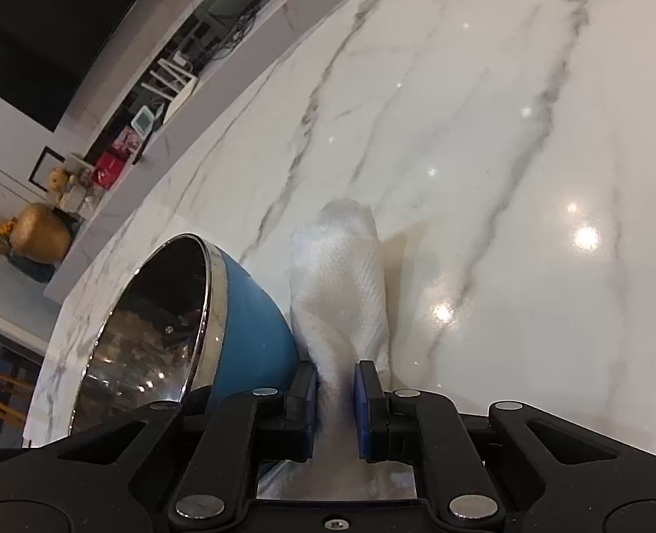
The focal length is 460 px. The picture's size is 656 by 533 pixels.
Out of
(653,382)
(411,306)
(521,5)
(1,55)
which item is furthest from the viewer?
(1,55)

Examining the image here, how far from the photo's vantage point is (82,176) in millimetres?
2007

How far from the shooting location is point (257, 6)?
147.9 cm

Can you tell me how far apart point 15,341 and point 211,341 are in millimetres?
2811

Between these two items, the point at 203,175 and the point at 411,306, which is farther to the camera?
the point at 203,175

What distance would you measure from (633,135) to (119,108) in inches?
79.50

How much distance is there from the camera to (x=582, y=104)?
0.154 m

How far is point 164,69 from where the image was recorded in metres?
1.592

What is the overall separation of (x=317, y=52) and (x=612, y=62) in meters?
0.311

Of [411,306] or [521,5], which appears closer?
[411,306]

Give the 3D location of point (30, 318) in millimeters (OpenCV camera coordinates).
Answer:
(-1766, 312, 2339)

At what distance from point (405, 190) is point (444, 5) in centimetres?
16.5

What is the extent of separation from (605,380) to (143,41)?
1.855m

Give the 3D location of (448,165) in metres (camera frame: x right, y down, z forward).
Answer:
(0.053, -0.044, 0.197)

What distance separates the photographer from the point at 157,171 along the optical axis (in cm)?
169.4

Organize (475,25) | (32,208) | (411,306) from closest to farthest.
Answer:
(411,306) → (475,25) → (32,208)

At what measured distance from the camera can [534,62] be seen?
0.608 feet

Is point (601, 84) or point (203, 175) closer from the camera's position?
point (601, 84)

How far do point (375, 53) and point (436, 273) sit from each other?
0.210 m

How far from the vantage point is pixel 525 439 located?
0.072 metres

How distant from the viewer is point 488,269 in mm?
155

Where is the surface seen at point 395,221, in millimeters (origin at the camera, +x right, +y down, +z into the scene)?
(30, -20, 206)

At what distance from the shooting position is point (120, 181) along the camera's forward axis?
174.9 centimetres
